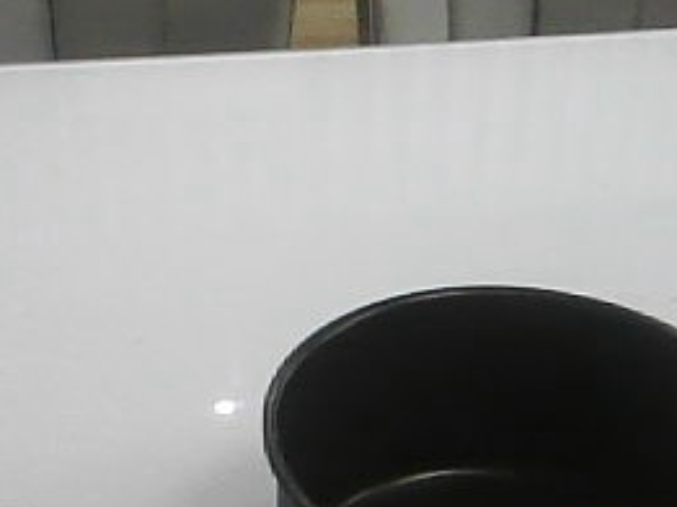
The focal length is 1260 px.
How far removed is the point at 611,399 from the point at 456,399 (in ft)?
0.20

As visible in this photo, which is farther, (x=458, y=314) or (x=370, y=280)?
(x=370, y=280)

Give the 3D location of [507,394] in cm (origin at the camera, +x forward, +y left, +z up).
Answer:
(48.8, -6.6, -5.5)

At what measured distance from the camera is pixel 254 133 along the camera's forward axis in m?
0.81

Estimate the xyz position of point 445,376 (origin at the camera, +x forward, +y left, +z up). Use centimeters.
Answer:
(48.4, -4.1, -4.7)

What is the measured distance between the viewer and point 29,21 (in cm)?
134.0

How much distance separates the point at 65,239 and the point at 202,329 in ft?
0.39

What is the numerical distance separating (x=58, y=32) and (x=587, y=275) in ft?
2.79

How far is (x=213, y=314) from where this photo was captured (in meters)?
0.62

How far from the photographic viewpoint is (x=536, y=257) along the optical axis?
2.232 feet

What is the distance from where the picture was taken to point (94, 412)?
549mm

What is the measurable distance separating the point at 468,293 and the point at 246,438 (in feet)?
0.41

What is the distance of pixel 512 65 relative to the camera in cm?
92.5

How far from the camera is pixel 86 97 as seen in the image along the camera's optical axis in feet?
2.81

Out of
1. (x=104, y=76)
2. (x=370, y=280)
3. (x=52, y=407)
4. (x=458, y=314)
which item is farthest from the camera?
(x=104, y=76)

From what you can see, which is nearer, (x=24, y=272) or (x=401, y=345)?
(x=401, y=345)

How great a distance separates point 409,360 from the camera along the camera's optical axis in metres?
0.48

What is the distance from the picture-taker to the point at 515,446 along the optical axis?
0.50m

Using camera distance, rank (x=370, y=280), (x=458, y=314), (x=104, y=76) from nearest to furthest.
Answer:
(x=458, y=314)
(x=370, y=280)
(x=104, y=76)

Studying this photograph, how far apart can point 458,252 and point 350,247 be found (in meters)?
0.06

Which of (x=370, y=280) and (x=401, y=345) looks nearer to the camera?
(x=401, y=345)

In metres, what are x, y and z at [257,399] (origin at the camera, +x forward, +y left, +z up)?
(0.559, 0.036, -0.065)

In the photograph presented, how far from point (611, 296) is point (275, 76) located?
343 mm
